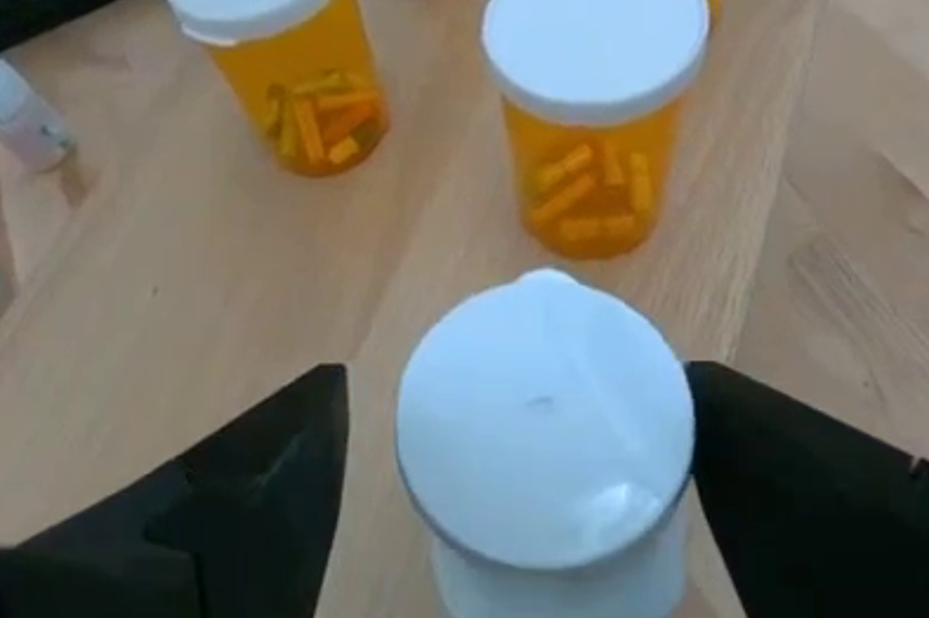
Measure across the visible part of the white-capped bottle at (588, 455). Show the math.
True size ≈ 3.6 cm
Edges: (397, 455), (692, 455)
Apparent size = 692 - 397 = 295 px
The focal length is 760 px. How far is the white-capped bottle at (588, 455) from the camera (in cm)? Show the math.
Distance from the camera = focal length · true size / apparent size = 760 · 3.6 / 295 = 9.3 cm
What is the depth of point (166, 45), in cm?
48.4
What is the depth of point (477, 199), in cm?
21.4
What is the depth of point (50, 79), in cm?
48.7
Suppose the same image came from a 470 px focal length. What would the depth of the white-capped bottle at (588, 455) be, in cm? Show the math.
Distance from the camera = focal length · true size / apparent size = 470 · 3.6 / 295 = 5.7 cm
